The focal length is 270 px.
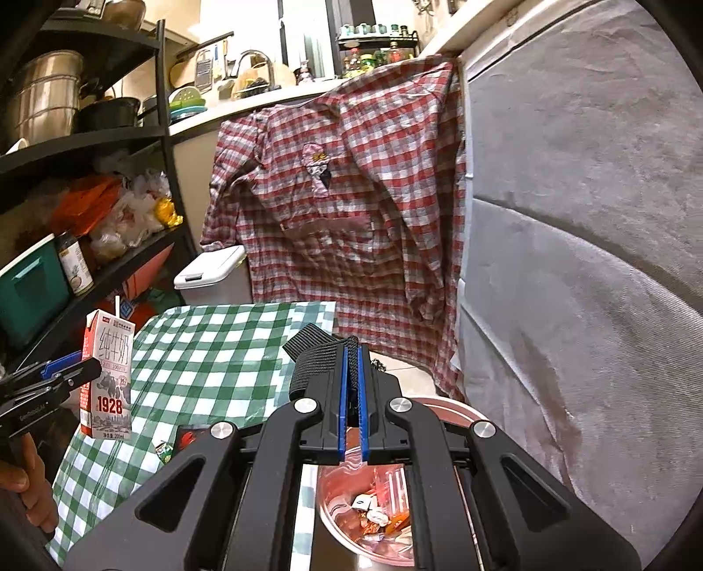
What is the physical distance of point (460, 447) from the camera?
0.065 meters

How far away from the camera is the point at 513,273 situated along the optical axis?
0.292 meters

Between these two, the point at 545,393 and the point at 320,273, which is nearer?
the point at 545,393

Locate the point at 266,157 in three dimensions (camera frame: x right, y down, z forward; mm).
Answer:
(-257, -394, 723)

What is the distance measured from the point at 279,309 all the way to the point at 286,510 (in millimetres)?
532

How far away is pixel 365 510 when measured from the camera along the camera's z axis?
0.353 m

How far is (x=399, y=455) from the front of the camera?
0.064 metres

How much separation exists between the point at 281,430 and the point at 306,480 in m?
0.251

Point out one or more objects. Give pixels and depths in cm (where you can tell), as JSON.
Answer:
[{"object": "black strap", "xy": [317, 355], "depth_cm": 13.4}, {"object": "bin", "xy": [339, 522]}]

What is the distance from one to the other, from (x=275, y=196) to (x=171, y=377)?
0.576 metres

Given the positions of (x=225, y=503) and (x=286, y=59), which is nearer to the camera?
(x=225, y=503)

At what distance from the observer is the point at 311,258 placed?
2.737 ft

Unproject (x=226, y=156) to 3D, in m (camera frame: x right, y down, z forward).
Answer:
(-0.392, -0.413, 0.711)

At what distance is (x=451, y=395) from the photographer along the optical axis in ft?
1.937

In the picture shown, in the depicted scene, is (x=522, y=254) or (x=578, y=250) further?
(x=522, y=254)

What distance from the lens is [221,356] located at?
438 millimetres

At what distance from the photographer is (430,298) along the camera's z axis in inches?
22.68

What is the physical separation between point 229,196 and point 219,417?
686 mm
